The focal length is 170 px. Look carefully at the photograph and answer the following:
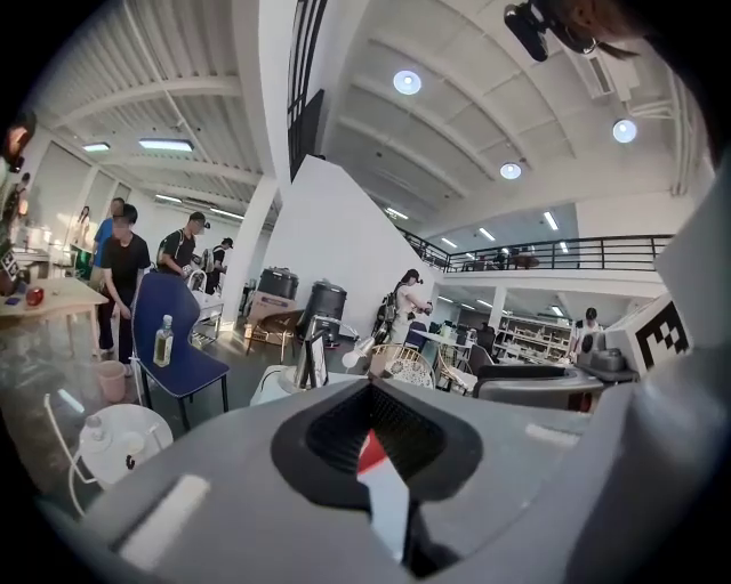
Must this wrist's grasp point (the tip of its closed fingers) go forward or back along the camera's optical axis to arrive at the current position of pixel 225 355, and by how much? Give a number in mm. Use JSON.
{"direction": "forward", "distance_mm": 1394}

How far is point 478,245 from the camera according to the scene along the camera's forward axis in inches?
221.39

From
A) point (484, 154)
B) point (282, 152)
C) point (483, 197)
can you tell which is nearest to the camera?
point (282, 152)

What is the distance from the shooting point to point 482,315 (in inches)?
217.28

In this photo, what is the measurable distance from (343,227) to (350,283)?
1.14 metres

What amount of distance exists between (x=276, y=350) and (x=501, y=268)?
5.90 m

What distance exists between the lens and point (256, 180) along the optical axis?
2363 millimetres

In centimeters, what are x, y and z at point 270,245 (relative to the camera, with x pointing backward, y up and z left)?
(-286.8, 89.2, 178.6)

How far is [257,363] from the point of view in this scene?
1610 millimetres

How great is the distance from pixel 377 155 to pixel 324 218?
344.6cm

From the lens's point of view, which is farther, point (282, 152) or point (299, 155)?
point (299, 155)

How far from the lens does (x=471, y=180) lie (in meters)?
4.70

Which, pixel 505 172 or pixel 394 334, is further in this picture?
pixel 505 172

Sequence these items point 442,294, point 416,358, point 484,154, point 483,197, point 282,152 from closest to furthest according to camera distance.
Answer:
point 416,358 → point 282,152 → point 484,154 → point 483,197 → point 442,294

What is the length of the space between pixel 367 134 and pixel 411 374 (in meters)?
5.87

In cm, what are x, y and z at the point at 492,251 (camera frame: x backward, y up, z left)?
(-484.8, 140.3, -410.6)

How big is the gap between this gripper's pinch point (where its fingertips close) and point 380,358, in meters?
0.53

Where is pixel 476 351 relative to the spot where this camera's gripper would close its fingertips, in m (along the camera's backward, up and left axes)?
(-1.598, -0.601, -1.227)

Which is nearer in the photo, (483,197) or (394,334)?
(394,334)

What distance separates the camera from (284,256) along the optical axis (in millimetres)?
2949

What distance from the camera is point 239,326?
2352 millimetres

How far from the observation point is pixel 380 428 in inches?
3.49

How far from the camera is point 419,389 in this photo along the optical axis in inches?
3.39

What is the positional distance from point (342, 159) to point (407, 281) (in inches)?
205.69

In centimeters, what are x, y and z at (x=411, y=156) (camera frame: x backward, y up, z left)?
(-434.7, 418.9, -134.7)

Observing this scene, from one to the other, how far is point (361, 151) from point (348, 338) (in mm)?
5519

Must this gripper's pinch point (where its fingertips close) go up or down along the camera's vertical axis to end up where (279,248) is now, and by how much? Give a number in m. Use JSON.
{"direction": "up", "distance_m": 0.904}
